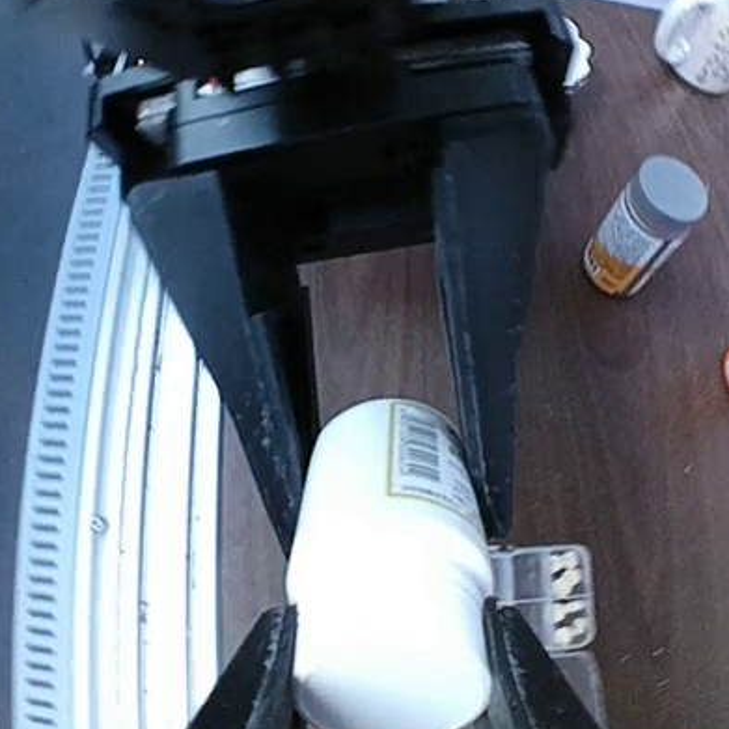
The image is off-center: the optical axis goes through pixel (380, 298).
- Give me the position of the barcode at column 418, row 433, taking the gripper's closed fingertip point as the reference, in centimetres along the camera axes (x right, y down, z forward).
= (0.5, -3.1, 1.7)
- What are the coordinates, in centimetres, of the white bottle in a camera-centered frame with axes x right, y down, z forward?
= (0.1, 3.6, 8.1)
